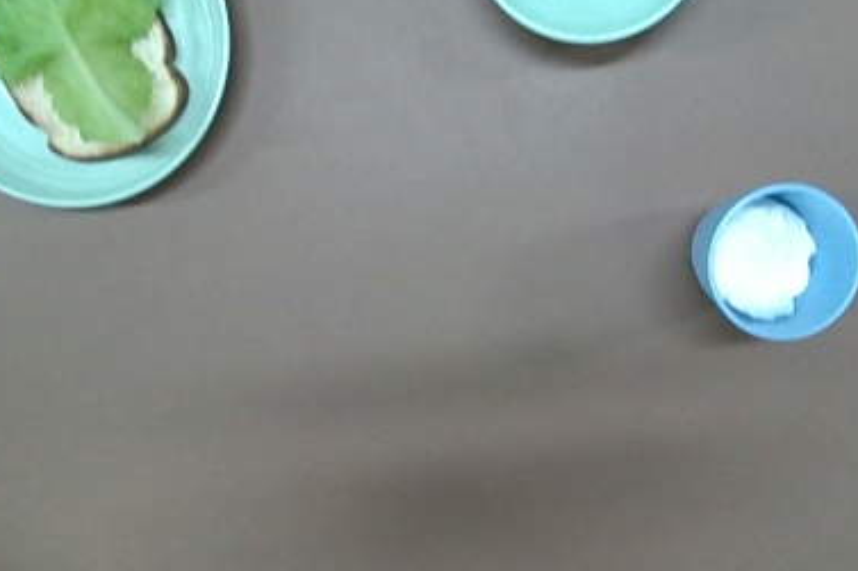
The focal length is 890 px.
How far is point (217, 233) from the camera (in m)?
0.552
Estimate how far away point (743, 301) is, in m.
0.510
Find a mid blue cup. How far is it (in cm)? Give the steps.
Position in the image: (836, 269)
Opposite edges: (749, 195), (818, 333)
Apparent size = √((818 - 749)² + (333 - 195)²) = 154 px
Real size ≈ 8.9 cm
Distance = focal length · real size / apparent size = 890 · 8.9 / 154 = 51.4 cm
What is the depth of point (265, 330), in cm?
55.9
